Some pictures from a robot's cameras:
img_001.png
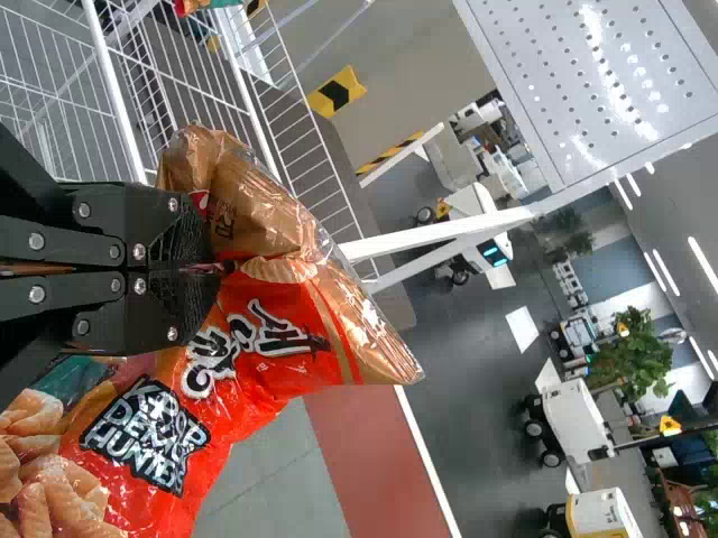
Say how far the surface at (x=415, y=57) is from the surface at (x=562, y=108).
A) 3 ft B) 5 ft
B
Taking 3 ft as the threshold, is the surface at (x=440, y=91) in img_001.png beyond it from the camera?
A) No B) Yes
B
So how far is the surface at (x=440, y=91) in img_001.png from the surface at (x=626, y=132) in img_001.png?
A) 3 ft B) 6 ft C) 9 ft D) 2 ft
B
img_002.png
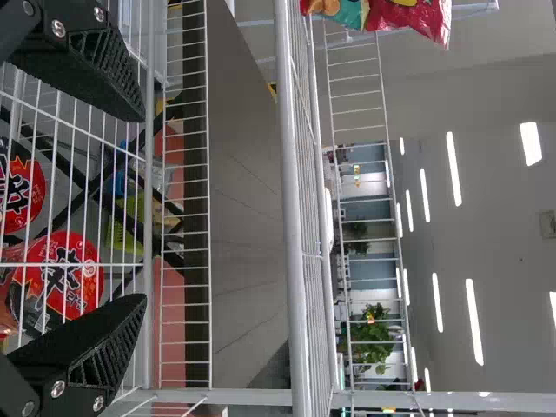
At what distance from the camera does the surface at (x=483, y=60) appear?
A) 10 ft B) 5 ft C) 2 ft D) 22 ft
B
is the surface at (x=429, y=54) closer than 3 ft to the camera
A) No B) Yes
A
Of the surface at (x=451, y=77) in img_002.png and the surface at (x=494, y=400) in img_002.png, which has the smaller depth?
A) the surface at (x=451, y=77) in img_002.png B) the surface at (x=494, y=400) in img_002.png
B
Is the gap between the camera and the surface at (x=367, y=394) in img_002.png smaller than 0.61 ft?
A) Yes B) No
B
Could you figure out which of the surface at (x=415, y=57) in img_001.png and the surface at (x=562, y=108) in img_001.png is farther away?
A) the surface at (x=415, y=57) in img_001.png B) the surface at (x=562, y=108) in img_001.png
A
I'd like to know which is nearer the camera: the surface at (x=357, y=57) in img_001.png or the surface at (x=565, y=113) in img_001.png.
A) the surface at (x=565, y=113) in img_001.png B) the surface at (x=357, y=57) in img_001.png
A
